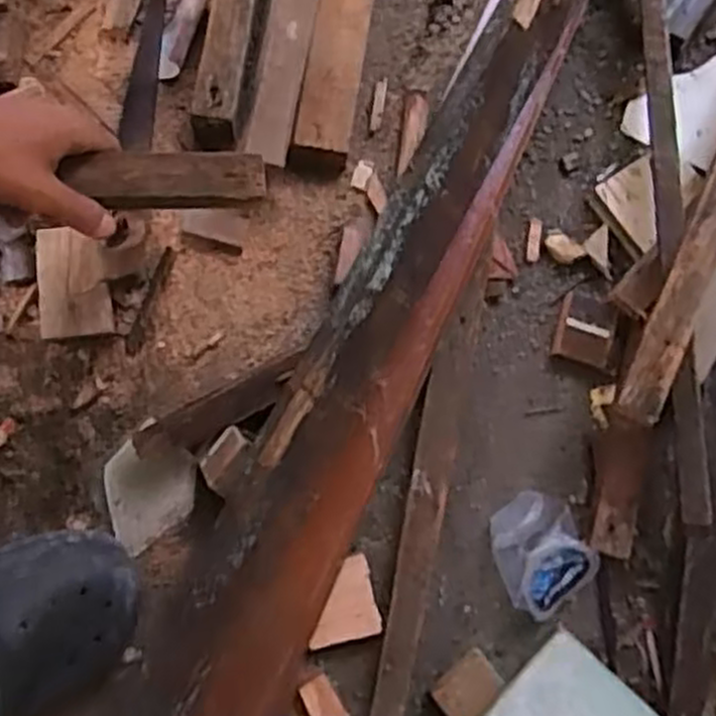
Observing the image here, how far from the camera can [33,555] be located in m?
0.637

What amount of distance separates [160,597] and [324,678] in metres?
0.146

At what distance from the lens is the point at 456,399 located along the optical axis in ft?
2.348

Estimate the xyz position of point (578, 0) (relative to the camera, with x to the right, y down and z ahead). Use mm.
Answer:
(211, -347, 741)

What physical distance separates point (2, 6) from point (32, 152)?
1.162 feet

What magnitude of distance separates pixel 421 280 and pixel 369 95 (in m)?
0.214

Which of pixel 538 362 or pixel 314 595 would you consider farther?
pixel 538 362

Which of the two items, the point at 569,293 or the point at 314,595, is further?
the point at 569,293

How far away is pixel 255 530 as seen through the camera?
63.8 cm

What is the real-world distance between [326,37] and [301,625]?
51.2cm

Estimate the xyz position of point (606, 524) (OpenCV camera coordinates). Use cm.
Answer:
(19.9, 12.7, 71.7)

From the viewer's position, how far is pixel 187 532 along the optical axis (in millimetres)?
705

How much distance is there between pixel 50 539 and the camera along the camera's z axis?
654mm

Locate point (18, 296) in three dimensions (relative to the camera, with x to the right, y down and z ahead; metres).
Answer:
(-0.310, -0.058, 0.704)

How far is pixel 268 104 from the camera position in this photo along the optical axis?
2.248 feet

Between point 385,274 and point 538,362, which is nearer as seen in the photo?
point 385,274

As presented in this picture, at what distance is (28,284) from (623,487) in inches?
21.33

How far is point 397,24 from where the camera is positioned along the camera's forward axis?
2.579ft

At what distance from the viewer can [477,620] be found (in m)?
0.726

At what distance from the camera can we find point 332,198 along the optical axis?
29.53 inches

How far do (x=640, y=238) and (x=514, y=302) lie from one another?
0.425ft
